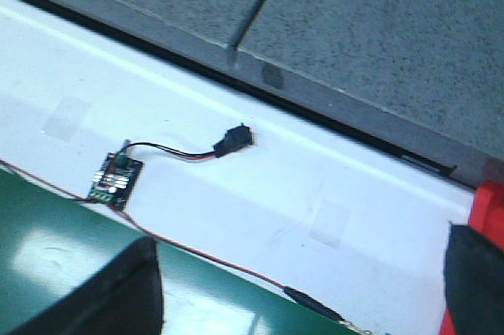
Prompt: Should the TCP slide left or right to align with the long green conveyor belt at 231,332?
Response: Left, judging by the image.

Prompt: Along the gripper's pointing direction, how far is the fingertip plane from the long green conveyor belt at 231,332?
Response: Roughly 19 cm.

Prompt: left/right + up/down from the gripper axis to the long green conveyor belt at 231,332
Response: Move the gripper 5 cm left and 19 cm down.

